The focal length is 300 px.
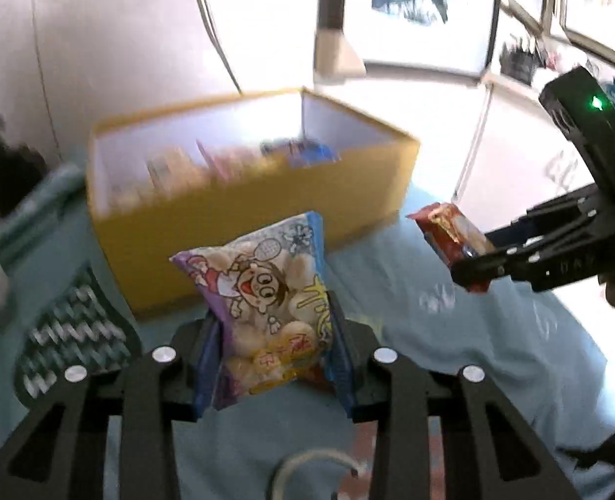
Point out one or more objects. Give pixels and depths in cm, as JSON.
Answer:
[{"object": "cartoon puffed-snack packet", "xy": [269, 288], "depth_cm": 10.0}]

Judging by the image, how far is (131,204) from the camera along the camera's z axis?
16.6cm

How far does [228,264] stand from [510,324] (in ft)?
1.003

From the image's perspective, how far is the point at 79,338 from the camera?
0.670 feet

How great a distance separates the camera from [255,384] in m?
0.098

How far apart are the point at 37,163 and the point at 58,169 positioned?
3.6 centimetres

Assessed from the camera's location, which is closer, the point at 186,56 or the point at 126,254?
the point at 126,254

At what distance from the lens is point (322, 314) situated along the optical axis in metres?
0.103

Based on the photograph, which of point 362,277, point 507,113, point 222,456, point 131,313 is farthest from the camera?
point 507,113

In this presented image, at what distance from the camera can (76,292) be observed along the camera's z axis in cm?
23.6

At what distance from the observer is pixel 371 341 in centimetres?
9.0

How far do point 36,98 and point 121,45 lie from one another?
15.3cm

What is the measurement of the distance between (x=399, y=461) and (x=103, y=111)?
500 mm

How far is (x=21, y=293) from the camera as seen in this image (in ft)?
0.710

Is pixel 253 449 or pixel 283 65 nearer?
pixel 253 449

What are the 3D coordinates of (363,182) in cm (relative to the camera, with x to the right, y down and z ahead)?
(5.4, -6.3, 27.9)

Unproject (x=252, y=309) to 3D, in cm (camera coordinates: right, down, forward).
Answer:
(-1.8, 2.0, 9.7)

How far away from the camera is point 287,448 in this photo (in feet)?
0.582
